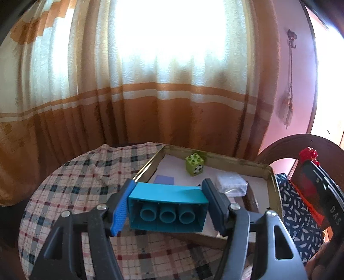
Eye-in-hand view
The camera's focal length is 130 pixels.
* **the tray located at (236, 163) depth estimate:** 286 mm
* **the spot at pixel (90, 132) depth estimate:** 628 mm
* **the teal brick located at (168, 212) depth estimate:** 97 mm
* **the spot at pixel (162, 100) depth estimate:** 496 mm
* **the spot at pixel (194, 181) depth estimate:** 292 mm
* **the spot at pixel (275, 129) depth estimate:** 544 mm
